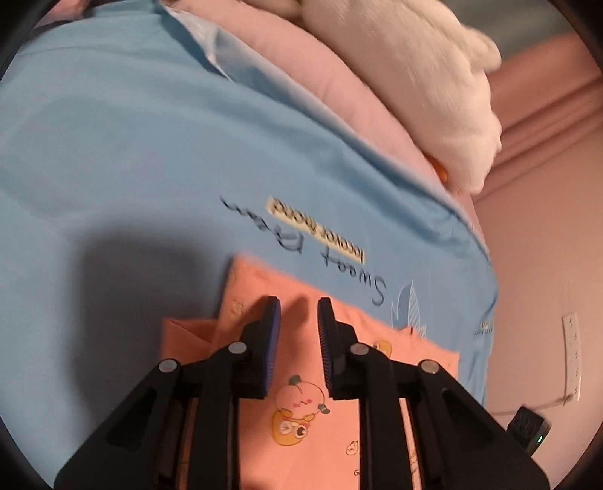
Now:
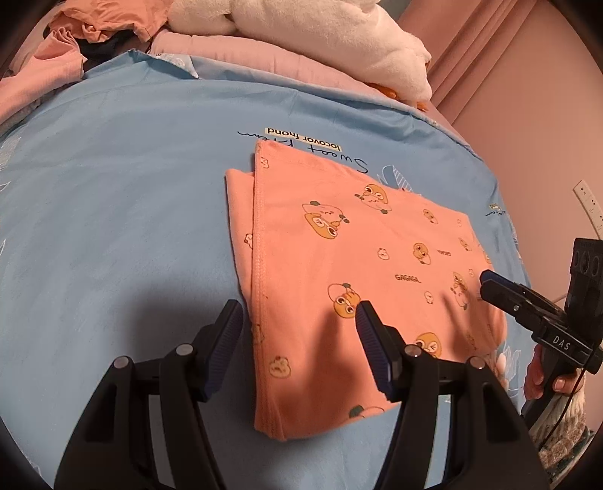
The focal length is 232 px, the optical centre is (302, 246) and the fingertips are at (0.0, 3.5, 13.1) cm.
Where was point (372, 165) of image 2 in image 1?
[390, 288]
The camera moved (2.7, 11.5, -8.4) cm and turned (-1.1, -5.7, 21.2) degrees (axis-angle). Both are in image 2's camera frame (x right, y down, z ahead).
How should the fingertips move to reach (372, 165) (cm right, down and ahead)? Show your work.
Match in image 1: (390, 288)
Lens distortion: too large to triangulate
Estimated depth ≈ 31.3 cm
Right of the camera ≈ 10.2 cm
Down from the camera ≈ -11.9 cm
Offset = (right, down, depth) − fingertips = (10.2, -11.9, 31.3) − (0.0, 3.5, 13.1) = (10.2, -15.4, 18.2) cm
Between the fingers? no
